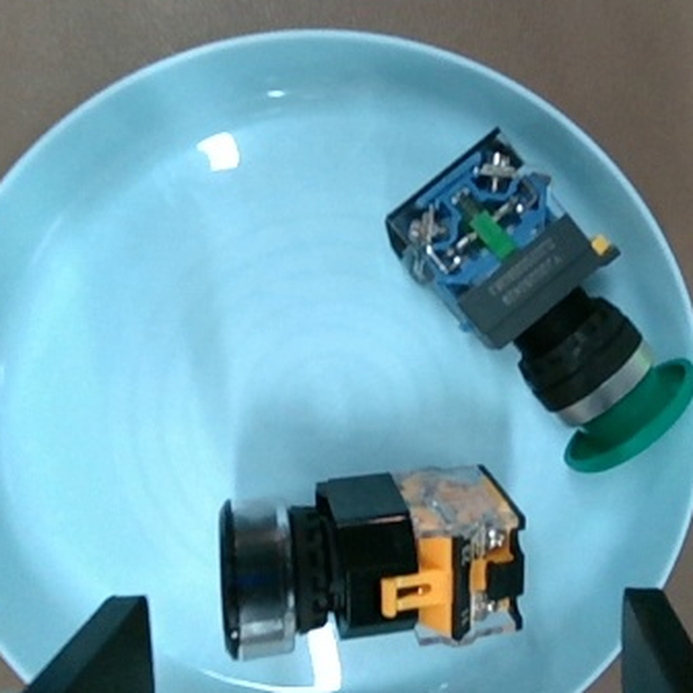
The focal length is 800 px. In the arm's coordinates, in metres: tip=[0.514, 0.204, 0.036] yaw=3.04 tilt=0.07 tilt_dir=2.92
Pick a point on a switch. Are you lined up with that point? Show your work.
Switch: at (392, 557)
Going straight down, the gripper lands at: (391, 597)
Offset right in the image: about 0.000 m
Offset up in the image: about 0.008 m
Image right, in the arm's axes = (cos(yaw), sin(yaw)) = (cos(3.04), sin(3.04)) = (-0.995, 0.101)
Image up, in the arm's axes = (-sin(yaw), cos(yaw)) = (-0.101, -0.995)
Move = offset right * image right + offset up * image up = 0.000 * (-0.995, 0.101) + 0.008 * (-0.101, -0.995) = (-0.001, -0.008) m
Target = tip + move = (0.514, 0.204) + (-0.001, -0.008) = (0.513, 0.196) m
Distance to move = sqrt((-0.001)^2 + (-0.008)^2) = 0.008 m
Lined up (within 0.02 m)? 0.008 < 0.02, so yes
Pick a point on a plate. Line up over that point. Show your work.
Plate: at (23, 279)
Going straight down, the gripper lands at: (391, 597)
Offset right in the image: about -0.085 m
Offset up in the image: about 0.069 m
Image right, in the arm's axes = (cos(yaw), sin(yaw)) = (cos(3.04), sin(3.04)) = (-0.995, 0.101)
Image up, in the arm's axes = (-sin(yaw), cos(yaw)) = (-0.101, -0.995)
Move = offset right * image right + offset up * image up = -0.085 * (-0.995, 0.101) + 0.069 * (-0.101, -0.995) = (0.078, -0.077) m
Target = tip + move = (0.514, 0.204) + (0.078, -0.077) = (0.592, 0.127) m
Distance to move = sqrt(0.078^2 + (-0.077)^2) = 0.110 m
Lined up before the move (within 0.02 m)? 0.110 >= 0.02, so no
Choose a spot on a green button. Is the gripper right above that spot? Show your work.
Green button: at (506, 267)
Going straight down, the gripper lands at: (391, 597)
Offset right in the image: about 0.027 m
Offset up in the image: about 0.069 m
Image right, in the arm's axes = (cos(yaw), sin(yaw)) = (cos(3.04), sin(3.04)) = (-0.995, 0.101)
Image up, in the arm's axes = (-sin(yaw), cos(yaw)) = (-0.101, -0.995)
Move = offset right * image right + offset up * image up = 0.027 * (-0.995, 0.101) + 0.069 * (-0.101, -0.995) = (-0.034, -0.066) m
Target = tip + move = (0.514, 0.204) + (-0.034, -0.066) = (0.480, 0.138) m
Distance to move = sqrt((-0.034)^2 + (-0.066)^2) = 0.074 m
Lined up (within 0.02 m)? 0.074 >= 0.02, so no
